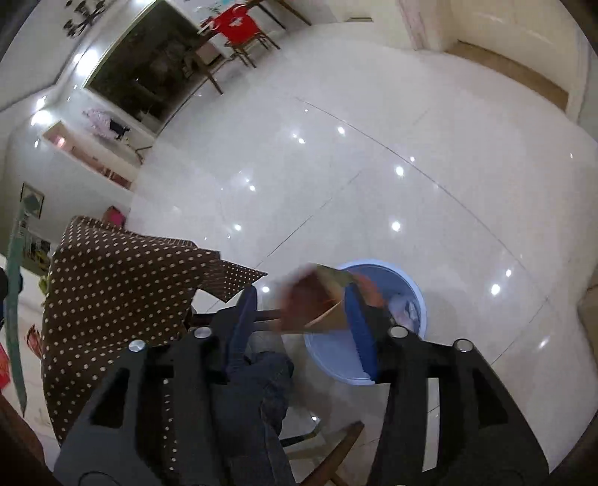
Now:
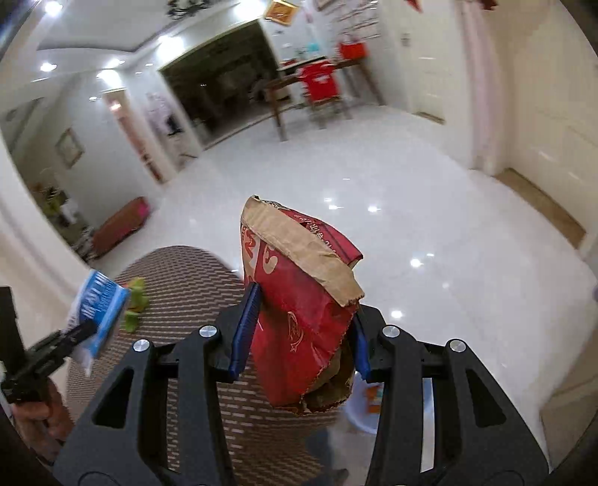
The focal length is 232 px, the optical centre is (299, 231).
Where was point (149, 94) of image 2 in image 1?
[85, 112]
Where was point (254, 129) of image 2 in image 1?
[195, 96]
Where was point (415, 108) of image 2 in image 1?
[342, 17]
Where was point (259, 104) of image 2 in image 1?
[196, 73]
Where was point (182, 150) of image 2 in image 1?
[134, 146]
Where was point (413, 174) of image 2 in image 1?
[354, 74]
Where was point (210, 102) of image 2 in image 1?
[146, 91]
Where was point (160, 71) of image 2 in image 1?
[86, 87]
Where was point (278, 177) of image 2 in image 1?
[223, 128]
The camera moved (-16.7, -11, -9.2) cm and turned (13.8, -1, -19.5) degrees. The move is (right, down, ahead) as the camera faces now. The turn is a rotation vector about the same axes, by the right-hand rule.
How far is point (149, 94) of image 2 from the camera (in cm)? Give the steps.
Same point in image 1: (85, 112)
Lens distortion: too large to triangulate
Estimated depth ≈ 302.0 cm
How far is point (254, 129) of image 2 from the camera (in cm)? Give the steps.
Same point in image 1: (195, 96)
Lens distortion: too large to triangulate
Estimated depth ≈ 375.9 cm
